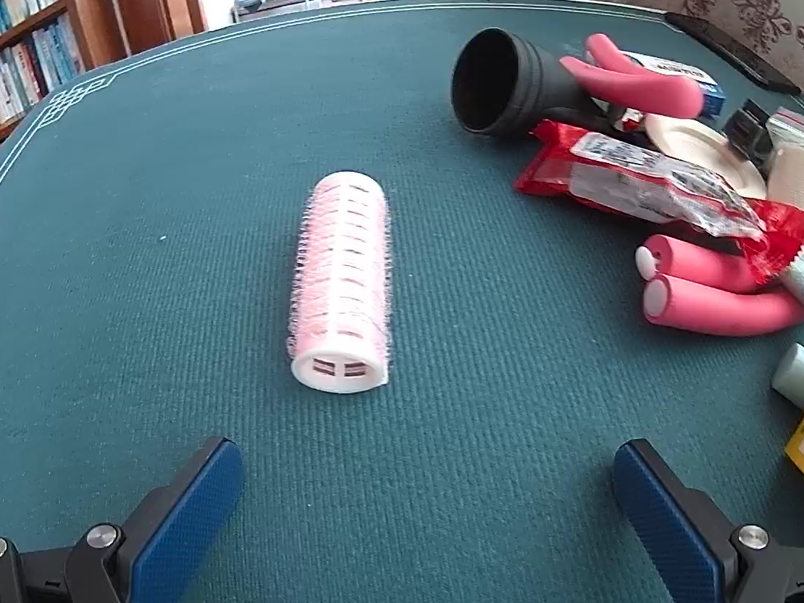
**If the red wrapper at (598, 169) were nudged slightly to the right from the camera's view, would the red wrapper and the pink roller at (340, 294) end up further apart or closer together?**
Further apart

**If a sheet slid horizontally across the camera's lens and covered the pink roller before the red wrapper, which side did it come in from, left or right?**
Left

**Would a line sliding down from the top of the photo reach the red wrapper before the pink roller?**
Yes

